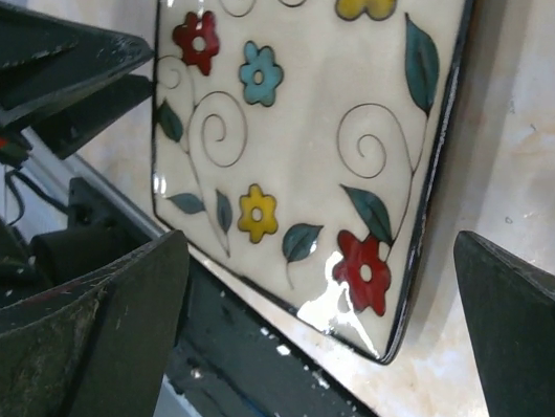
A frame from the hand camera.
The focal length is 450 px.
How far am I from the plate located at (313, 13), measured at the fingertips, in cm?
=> 12.6
